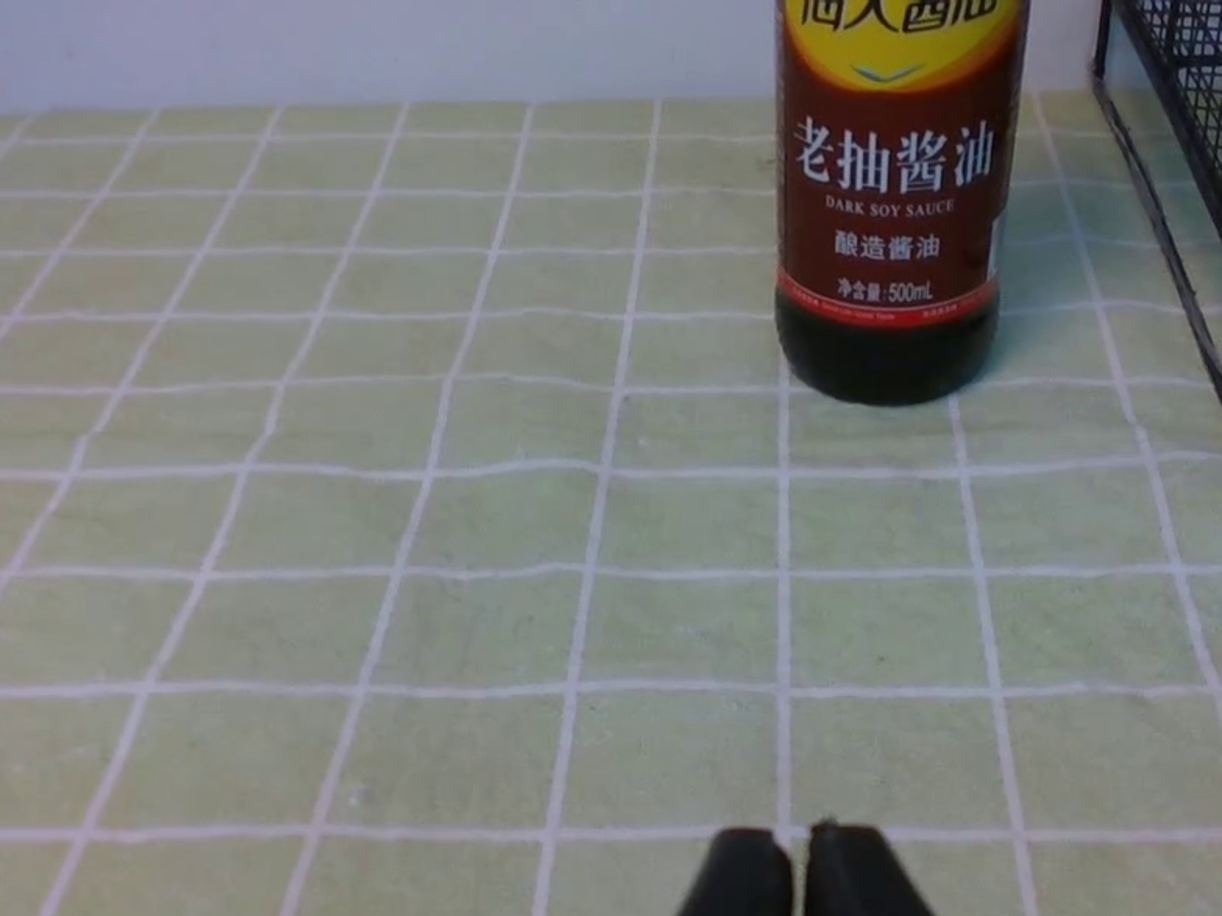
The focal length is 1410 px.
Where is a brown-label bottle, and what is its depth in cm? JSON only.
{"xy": [902, 67], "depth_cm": 33.3}
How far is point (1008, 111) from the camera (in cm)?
35.7
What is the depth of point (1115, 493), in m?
0.372
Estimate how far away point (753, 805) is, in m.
0.301
